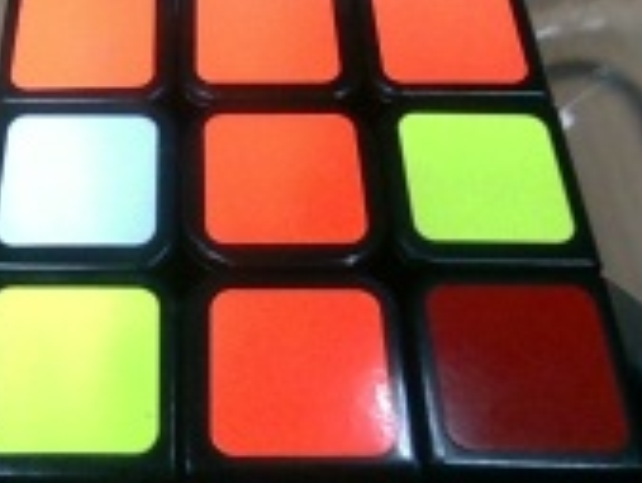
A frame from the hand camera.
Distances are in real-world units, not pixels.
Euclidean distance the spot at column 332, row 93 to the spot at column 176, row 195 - 0.02m
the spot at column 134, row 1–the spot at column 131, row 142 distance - 0.02m
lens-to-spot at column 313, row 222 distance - 0.08m
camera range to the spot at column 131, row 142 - 0.08m
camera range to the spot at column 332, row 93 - 0.09m
